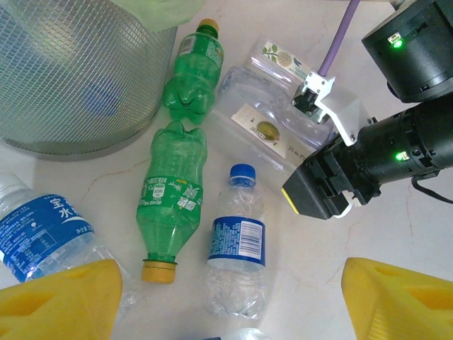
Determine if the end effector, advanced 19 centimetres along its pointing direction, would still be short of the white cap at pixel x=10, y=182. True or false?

False.

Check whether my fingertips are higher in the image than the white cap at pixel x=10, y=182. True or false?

False.

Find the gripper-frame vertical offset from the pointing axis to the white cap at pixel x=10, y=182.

Down 4.1 centimetres.

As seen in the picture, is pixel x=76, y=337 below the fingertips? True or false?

True.

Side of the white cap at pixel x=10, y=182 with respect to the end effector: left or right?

left

